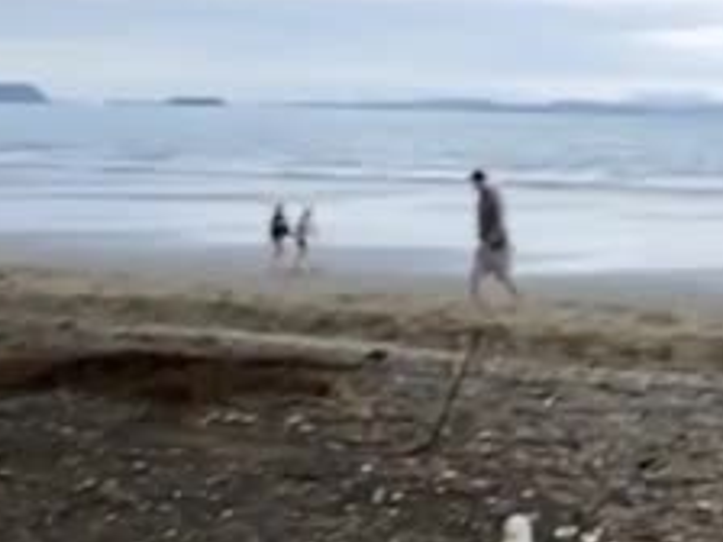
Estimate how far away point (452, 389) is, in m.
6.848
